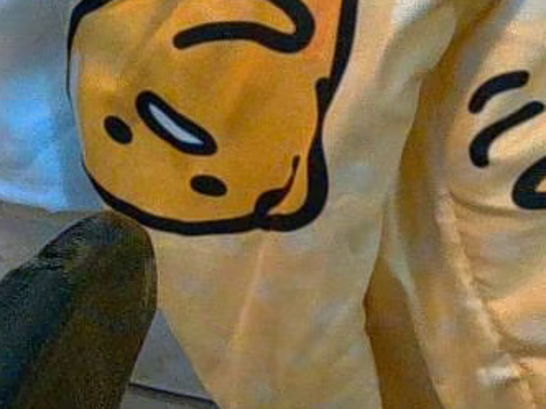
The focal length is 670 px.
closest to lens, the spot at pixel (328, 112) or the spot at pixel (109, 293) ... The spot at pixel (109, 293)
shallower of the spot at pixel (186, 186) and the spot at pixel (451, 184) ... The spot at pixel (451, 184)
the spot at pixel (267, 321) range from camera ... 240 millimetres
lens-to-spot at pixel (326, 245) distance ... 211 millimetres
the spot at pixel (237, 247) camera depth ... 237 millimetres
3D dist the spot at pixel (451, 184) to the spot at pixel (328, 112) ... 46 millimetres
